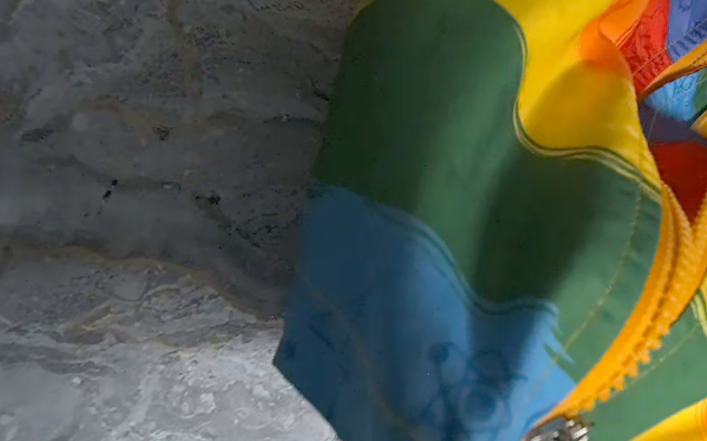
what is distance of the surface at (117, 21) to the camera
Maybe 19.3 centimeters.

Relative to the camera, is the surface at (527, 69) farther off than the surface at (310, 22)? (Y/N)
N

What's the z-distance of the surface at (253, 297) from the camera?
Depth: 20.2 centimeters.

